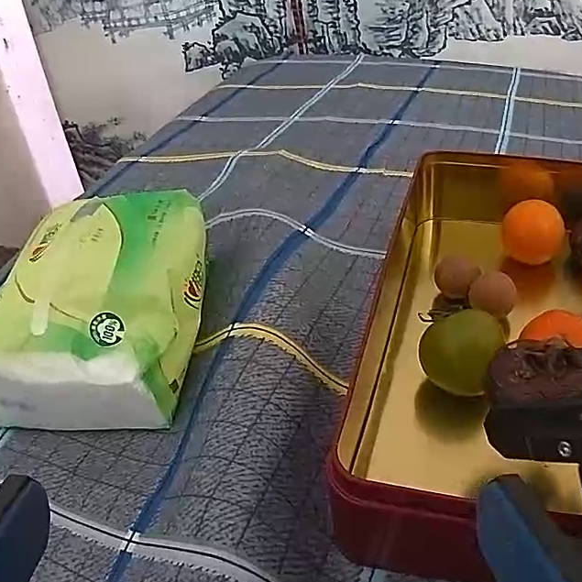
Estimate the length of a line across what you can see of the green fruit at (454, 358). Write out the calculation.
Physical size ≈ 3.6 cm
Opposite edges: (441, 388), (476, 310)
Size in the image = sqrt((476 - 441)^2 + (388 - 310)^2) = 85 px
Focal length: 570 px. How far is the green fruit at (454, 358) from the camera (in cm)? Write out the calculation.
Distance from the camera = focal length * physical size / size in the image = 570 * 3.6 / 85 = 24.1 cm
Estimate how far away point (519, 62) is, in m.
0.717
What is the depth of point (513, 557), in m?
0.089
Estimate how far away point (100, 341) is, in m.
0.243
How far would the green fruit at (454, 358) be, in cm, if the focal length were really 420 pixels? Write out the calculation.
Distance from the camera = focal length * physical size / size in the image = 420 * 3.6 / 85 = 17.8 cm
